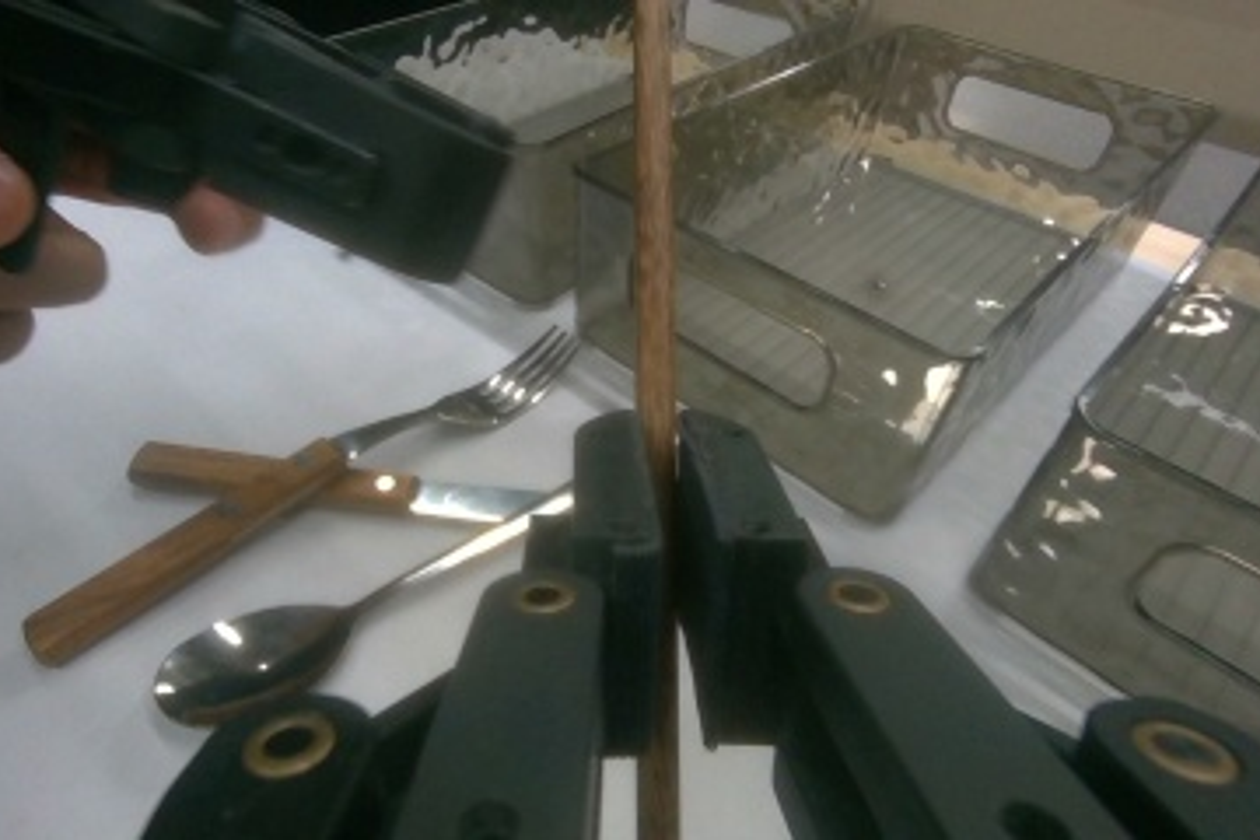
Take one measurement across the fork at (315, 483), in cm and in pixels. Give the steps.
Physical size ≈ 20.6 cm
Edges: (25, 641), (576, 342)
Apparent size = √((576 − 25)² + (641 − 342)²) = 627 px
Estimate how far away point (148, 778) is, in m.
0.19
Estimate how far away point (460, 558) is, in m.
0.24
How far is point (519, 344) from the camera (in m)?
0.32
